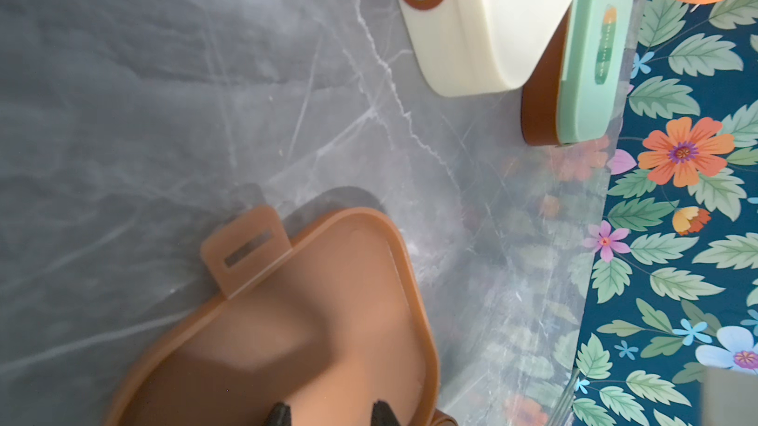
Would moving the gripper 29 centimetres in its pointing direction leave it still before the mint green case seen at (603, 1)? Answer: no
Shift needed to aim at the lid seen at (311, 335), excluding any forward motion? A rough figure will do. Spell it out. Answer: left one centimetre and up two centimetres
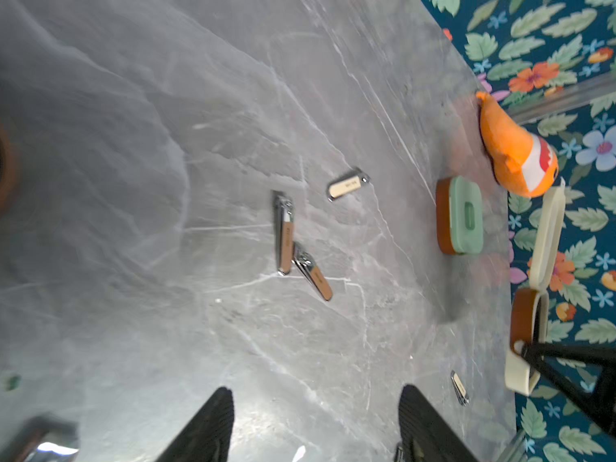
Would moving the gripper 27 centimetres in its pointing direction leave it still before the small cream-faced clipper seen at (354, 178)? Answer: no
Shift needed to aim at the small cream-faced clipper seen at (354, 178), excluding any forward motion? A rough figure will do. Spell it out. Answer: right three centimetres and up two centimetres
